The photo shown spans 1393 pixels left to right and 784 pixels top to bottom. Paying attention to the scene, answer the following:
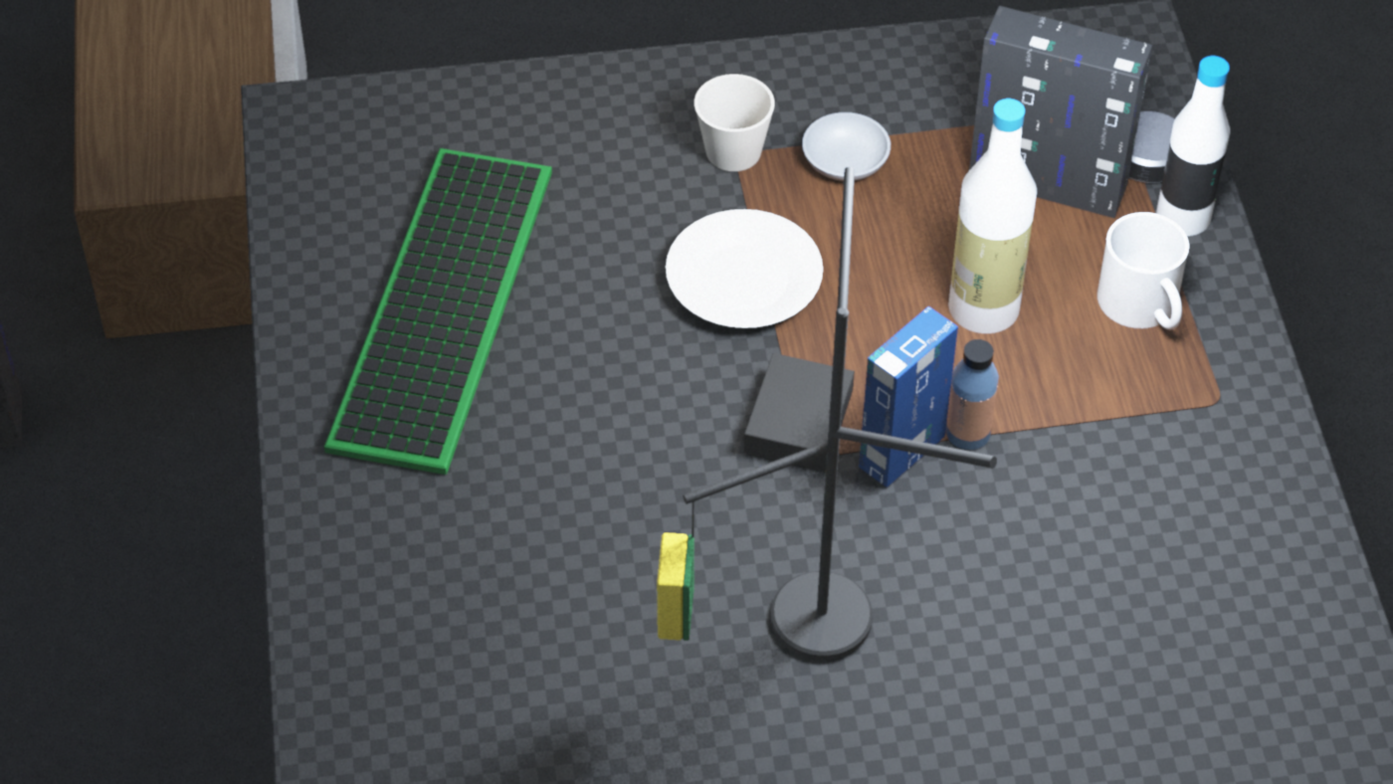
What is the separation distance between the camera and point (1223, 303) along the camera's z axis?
9.931 feet

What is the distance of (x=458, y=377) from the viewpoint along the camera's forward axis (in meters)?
2.938

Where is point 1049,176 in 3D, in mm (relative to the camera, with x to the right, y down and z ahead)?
(389, -237, 3088)

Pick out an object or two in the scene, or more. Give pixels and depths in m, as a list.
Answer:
- box [794, 410]: 2.889 m

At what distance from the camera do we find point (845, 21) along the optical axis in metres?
4.579

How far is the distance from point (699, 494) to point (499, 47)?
2161 mm

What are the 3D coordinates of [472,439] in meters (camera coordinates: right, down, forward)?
(-0.233, 0.049, 2.908)

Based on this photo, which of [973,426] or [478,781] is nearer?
[478,781]

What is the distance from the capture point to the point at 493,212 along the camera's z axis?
10.131ft

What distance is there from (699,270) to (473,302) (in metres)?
0.250

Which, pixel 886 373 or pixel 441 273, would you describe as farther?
pixel 441 273

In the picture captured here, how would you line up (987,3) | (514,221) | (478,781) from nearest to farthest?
(478,781)
(514,221)
(987,3)

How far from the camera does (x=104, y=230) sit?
3969 mm

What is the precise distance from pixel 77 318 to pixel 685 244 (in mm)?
1448

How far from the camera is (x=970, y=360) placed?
280.3 cm

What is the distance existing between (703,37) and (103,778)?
160.0cm

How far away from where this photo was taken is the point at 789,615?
2755 millimetres

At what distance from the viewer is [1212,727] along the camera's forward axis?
8.833ft
